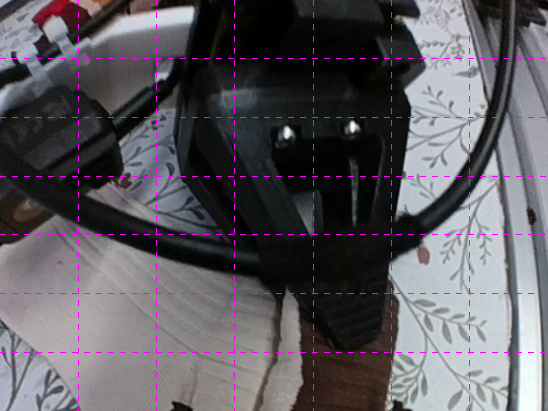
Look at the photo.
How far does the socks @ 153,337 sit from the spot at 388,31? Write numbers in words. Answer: Five inches
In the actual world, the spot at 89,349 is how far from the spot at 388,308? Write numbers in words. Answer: Four inches
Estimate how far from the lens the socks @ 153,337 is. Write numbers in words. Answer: Five inches
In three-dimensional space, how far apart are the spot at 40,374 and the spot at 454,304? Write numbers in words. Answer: Six inches
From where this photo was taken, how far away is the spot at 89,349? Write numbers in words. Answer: Five inches
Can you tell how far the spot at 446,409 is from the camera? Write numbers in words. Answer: Four inches
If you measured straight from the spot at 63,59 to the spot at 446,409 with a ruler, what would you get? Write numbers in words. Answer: Six inches
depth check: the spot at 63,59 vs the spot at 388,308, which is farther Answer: The spot at 388,308
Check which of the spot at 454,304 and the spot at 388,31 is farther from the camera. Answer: The spot at 454,304
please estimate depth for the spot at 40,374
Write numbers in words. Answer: Five inches
